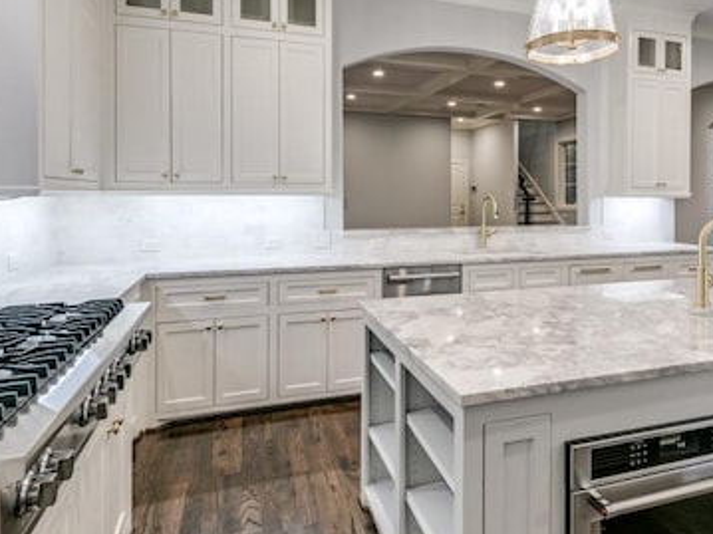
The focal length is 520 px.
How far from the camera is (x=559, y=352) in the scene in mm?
1497

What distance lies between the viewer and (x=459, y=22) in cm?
385

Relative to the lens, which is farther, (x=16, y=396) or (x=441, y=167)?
(x=441, y=167)

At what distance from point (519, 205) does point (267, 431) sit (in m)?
6.08

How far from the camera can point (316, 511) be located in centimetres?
242

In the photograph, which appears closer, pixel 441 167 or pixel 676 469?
pixel 676 469

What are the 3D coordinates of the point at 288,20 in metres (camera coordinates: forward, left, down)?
(3.24, 0.43, -1.64)

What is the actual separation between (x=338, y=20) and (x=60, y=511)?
3.29 meters

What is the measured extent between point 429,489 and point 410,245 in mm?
2432

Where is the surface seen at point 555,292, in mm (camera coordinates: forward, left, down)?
(2351, -927, 105)

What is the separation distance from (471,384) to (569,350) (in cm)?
41

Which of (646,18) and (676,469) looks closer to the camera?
(676,469)

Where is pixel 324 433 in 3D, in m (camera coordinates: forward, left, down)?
(3.12, 0.16, 0.91)

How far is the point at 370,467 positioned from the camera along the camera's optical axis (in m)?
2.34

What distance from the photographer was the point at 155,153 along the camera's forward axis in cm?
316

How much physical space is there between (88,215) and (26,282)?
2.51 ft

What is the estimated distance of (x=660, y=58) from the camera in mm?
4105

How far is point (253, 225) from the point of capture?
12.2 ft

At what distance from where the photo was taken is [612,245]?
4.49 meters

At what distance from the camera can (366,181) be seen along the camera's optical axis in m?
7.54

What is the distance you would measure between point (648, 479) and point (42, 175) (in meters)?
2.37

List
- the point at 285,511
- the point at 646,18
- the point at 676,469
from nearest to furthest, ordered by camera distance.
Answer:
the point at 676,469 < the point at 285,511 < the point at 646,18

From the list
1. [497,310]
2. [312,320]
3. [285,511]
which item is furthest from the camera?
[312,320]
